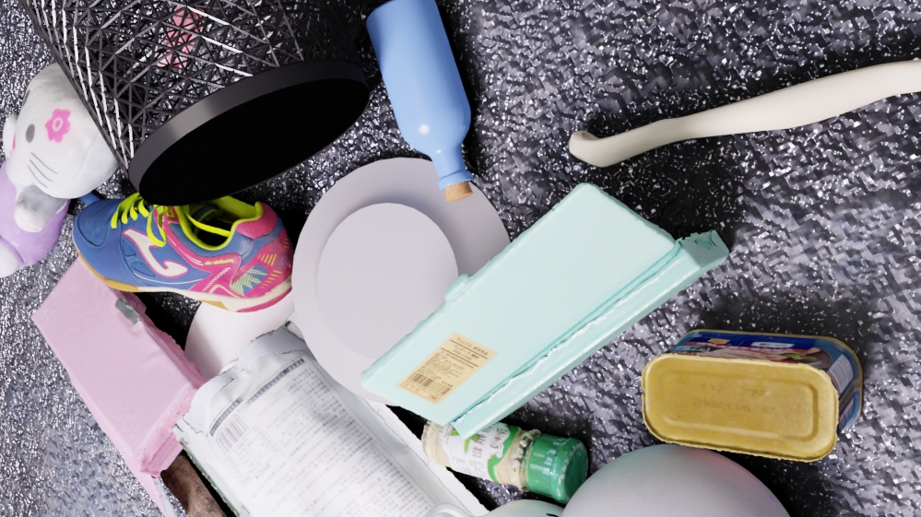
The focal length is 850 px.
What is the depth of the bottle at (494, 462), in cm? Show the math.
Endpoints: (424, 426), (586, 477)
True size ≈ 11.3 cm
Size in pixels = √((586 − 424)² + (477 − 426)²) = 170 px
Distance = focal length × true size ÷ size in pixels = 850 × 11.3 ÷ 170 = 56.5 cm
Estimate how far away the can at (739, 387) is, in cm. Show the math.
Endpoints: (641, 387), (863, 401)
True size ≈ 11.8 cm
Size in pixels = √((863 − 641)² + (401 − 387)²) = 222 px
Distance = focal length × true size ÷ size in pixels = 850 × 11.8 ÷ 222 = 45.2 cm
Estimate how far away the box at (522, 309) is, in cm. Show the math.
Endpoints: (363, 387), (726, 249)
True size ≈ 22.0 cm
Size in pixels = √((726 − 363)² + (387 − 249)²) = 388 px
Distance = focal length × true size ÷ size in pixels = 850 × 22.0 ÷ 388 = 48.2 cm
